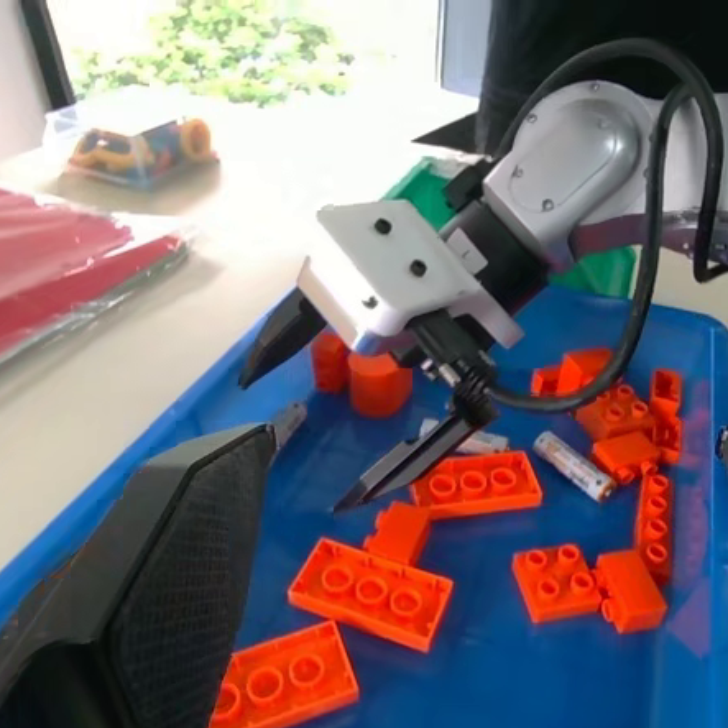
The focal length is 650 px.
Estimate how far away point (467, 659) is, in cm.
25.0
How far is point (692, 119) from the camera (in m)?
0.231
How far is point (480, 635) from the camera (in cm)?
25.8
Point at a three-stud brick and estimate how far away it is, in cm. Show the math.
Location: (475, 485)
Edges: (414, 492), (534, 478)
Apparent span = √((534 - 414)² + (492 - 478)²) = 121 px
True span ≈ 5.7 cm
Distance from the camera = focal length × true span / apparent span = 650 × 5.7 / 121 = 30.6 cm
